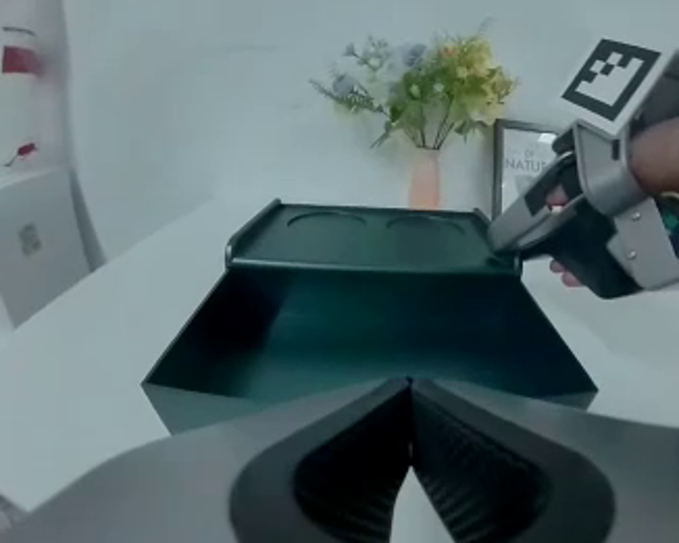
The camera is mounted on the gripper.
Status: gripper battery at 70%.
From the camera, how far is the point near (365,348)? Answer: Approximately 270 millimeters
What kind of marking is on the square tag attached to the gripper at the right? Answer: It has a black-and-white blocky marker pattern.
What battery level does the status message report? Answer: The gripper battery is at 70%.
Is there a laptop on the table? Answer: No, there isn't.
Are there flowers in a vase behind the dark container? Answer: Yes, a vase of flowers stands behind it.
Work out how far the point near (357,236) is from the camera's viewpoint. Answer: Approximately 300 millimeters
